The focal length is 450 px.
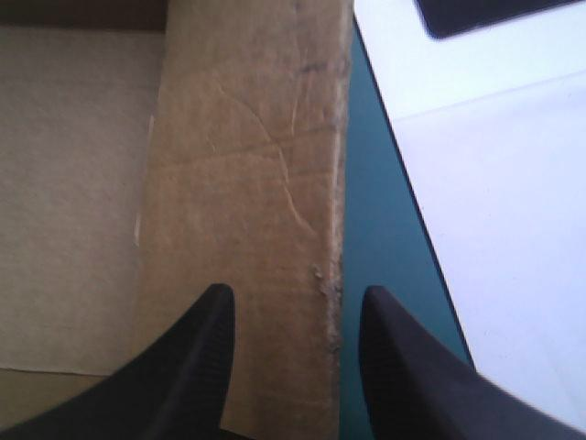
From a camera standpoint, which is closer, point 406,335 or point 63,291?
point 406,335

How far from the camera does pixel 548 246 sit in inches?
9.16

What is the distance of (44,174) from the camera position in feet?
0.788

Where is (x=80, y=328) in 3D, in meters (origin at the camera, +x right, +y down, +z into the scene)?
(-0.104, 0.064, 0.224)

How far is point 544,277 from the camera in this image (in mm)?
230

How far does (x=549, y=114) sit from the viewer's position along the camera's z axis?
246 mm

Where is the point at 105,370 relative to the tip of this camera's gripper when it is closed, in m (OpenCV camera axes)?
(-0.091, 0.051, 0.098)

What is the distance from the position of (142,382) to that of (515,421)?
56 millimetres

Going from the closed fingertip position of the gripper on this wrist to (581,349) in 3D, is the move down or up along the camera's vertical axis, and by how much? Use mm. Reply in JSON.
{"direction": "down", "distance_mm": 42}

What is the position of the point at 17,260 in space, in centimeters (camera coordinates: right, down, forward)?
(-13.9, 3.1, 23.1)

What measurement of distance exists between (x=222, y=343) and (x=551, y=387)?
19.2cm

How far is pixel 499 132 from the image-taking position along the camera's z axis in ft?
0.804

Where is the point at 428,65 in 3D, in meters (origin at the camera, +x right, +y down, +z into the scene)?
(0.076, -0.074, 0.253)

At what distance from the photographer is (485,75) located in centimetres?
25.1

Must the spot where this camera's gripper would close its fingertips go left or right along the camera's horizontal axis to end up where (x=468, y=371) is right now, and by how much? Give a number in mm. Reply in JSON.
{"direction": "right", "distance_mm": 30}

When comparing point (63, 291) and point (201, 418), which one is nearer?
point (201, 418)

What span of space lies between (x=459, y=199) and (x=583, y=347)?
0.092 metres

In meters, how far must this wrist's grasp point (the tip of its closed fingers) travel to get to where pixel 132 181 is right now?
0.150

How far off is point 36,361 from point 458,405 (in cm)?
21.9

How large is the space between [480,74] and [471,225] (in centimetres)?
8.4

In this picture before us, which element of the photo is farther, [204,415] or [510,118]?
[510,118]

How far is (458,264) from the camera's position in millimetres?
232

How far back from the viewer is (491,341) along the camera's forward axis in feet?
0.737

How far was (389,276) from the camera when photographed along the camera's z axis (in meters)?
0.224

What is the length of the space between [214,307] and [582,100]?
0.788 ft
